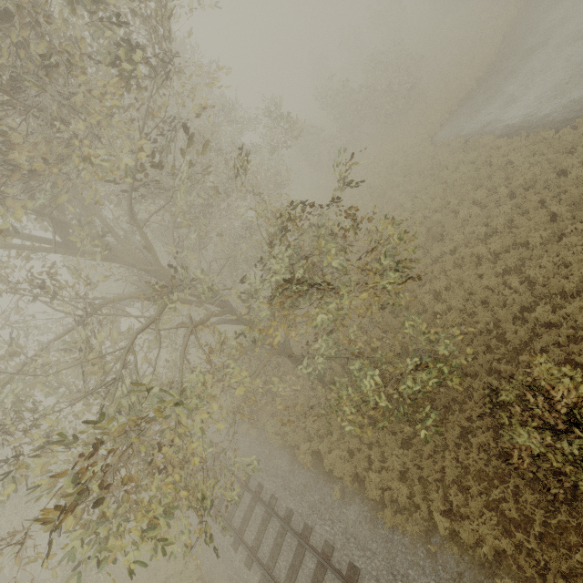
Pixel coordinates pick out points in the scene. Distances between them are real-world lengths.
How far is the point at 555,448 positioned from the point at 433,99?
25.5 metres

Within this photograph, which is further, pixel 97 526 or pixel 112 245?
pixel 112 245

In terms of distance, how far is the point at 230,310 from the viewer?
10766 mm

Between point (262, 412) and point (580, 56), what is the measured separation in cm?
2594

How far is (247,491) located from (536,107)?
80.6 ft

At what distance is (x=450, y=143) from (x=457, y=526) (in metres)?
19.9

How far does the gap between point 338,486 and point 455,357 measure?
6.51 m

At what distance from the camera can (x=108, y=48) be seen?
455cm

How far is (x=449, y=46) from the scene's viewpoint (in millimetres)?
27125

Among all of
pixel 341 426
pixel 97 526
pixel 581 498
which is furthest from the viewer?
pixel 341 426

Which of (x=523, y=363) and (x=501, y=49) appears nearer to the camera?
(x=523, y=363)

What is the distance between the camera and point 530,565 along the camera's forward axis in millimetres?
7090

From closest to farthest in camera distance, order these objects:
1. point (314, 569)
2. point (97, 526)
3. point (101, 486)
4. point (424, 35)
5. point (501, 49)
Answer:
point (101, 486), point (97, 526), point (314, 569), point (501, 49), point (424, 35)

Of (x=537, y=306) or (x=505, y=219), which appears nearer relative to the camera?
(x=537, y=306)

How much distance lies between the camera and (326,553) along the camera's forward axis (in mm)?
9555

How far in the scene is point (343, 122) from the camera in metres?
27.9

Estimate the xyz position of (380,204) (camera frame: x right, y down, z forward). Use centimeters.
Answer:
(619, -606, 2031)

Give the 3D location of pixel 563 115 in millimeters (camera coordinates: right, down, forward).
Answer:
(13293, -8617, 14250)

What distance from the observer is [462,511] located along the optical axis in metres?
8.23

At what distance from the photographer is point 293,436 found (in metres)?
13.6

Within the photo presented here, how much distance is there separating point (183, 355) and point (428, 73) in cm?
3242

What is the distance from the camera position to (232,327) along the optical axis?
24.3m
